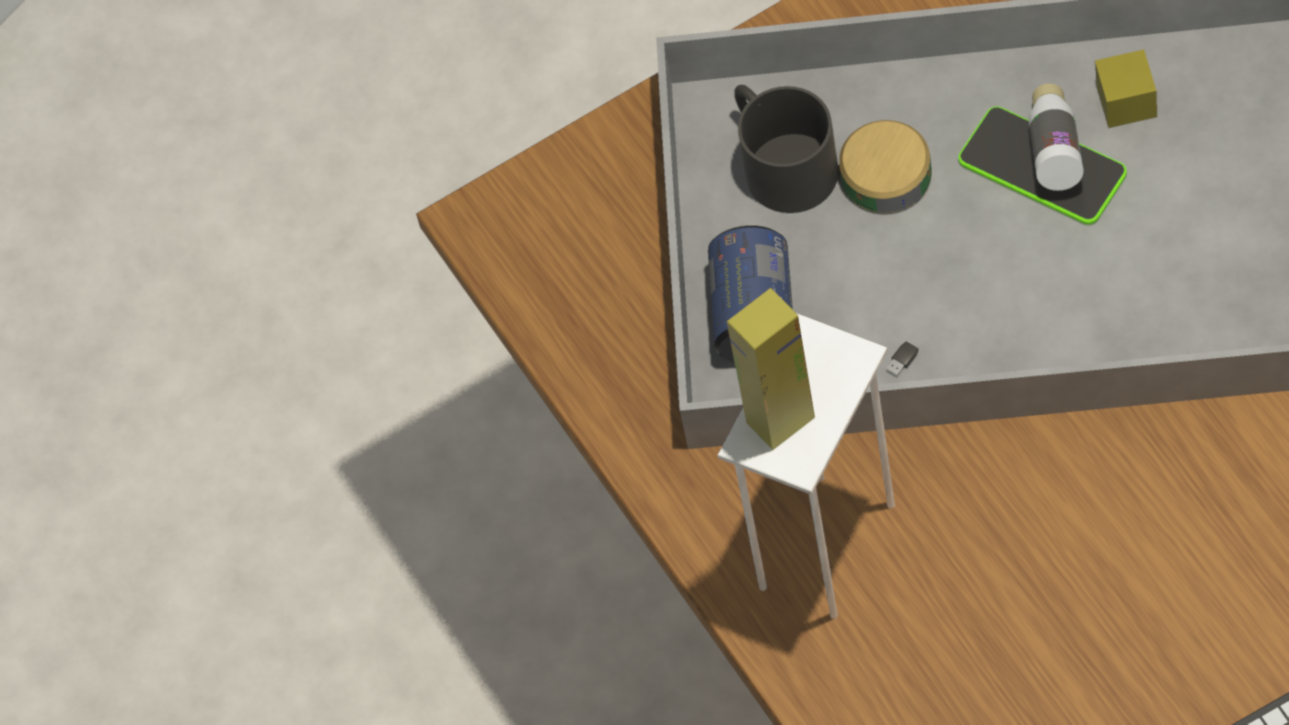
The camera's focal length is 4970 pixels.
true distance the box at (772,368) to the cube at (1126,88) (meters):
0.67
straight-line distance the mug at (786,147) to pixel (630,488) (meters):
0.38
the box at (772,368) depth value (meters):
4.10
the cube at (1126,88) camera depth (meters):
4.61
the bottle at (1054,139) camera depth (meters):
4.57
